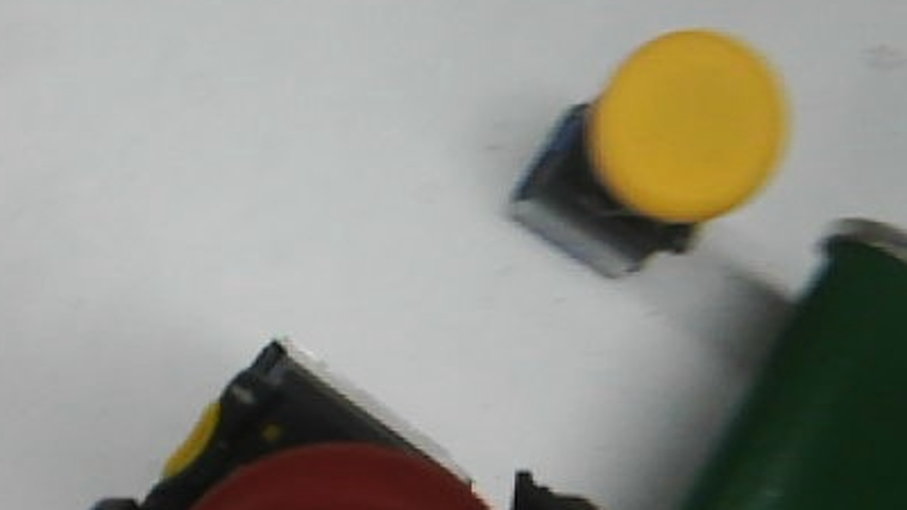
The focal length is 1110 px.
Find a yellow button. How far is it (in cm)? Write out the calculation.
Position in the image: (685, 123)
Endpoints: (618, 198), (759, 57)
Apparent span = sqrt((759 - 618)^2 + (198 - 57)^2) = 199 px
Physical span: about 4.0 cm
Depth = focal length * physical span / apparent span = 1110 * 4.0 / 199 = 22.3 cm
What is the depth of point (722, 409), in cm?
29.1
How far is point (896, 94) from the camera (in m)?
0.303
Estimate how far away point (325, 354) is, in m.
0.289
